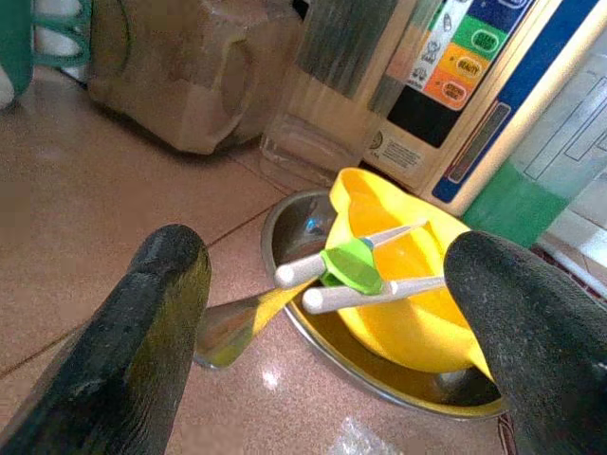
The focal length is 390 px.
(1) Distance of the surface at (346, 358) from the lens?
A) 787 mm
B) 175 mm
C) 372 mm
Solution: B
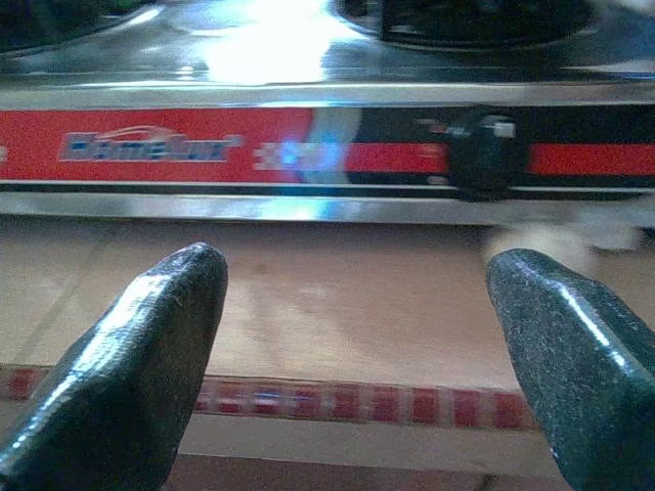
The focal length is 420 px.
(2) Distance of the surface at (230, 442) from the lens?
A) 410 mm
B) 227 mm
Solution: B
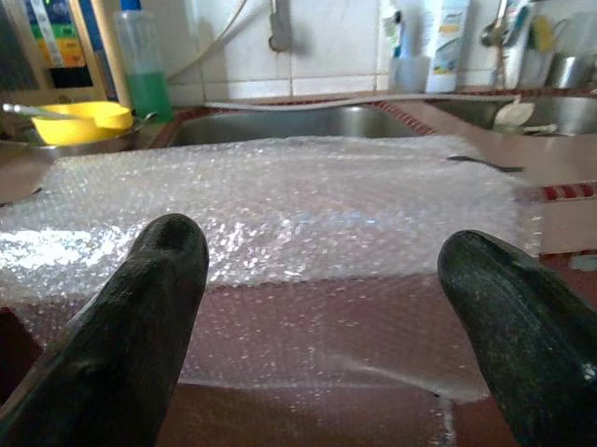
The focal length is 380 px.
(3) Distance of the surface at (431, 349) from the lens?
A) 404 mm
B) 288 mm
Solution: A
